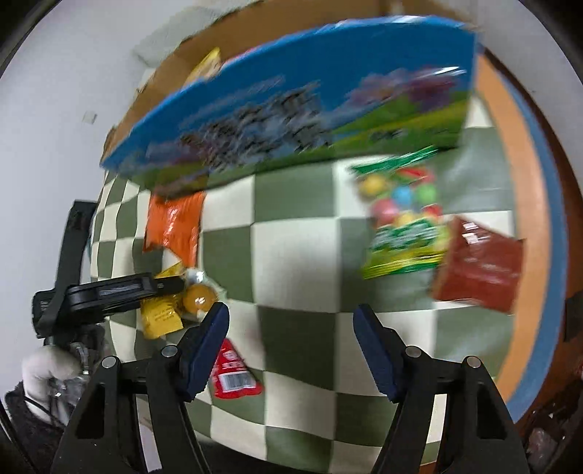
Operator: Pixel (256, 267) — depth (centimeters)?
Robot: 20.1 cm
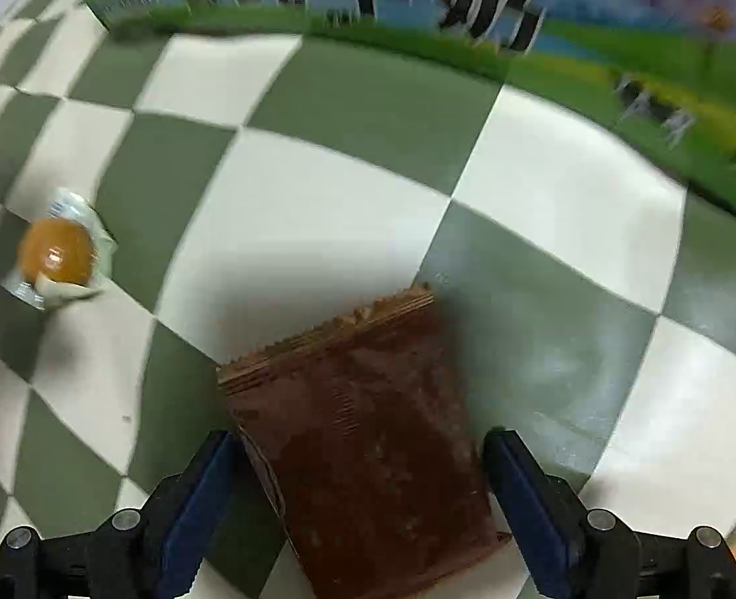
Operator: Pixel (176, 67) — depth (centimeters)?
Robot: 16.4 cm
